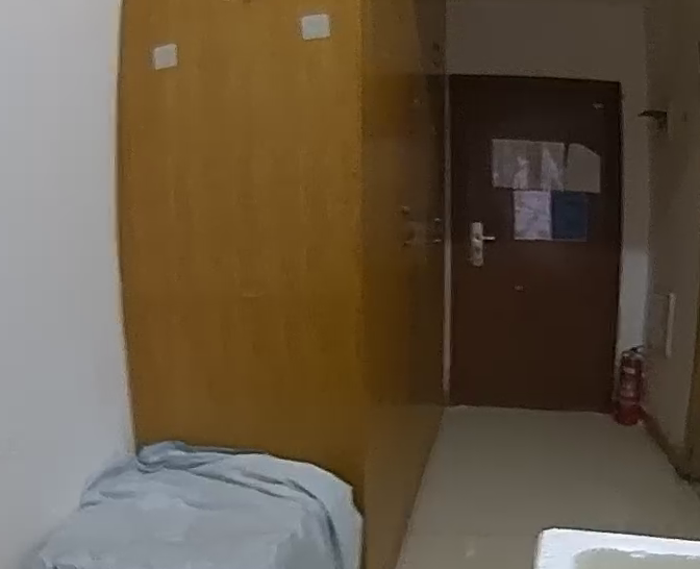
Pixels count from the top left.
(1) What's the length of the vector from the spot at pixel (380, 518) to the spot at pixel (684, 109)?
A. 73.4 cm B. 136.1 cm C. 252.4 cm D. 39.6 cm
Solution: C. 252.4 cm
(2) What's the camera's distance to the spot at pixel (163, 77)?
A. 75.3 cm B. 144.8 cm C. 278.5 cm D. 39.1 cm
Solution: B. 144.8 cm
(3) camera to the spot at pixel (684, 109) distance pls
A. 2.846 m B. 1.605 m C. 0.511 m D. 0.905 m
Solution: A. 2.846 m
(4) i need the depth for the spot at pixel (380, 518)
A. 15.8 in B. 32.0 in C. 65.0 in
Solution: C. 65.0 in
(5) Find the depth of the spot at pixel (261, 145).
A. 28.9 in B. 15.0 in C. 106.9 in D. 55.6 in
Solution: D. 55.6 in
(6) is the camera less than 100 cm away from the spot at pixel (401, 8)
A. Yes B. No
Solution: B. No
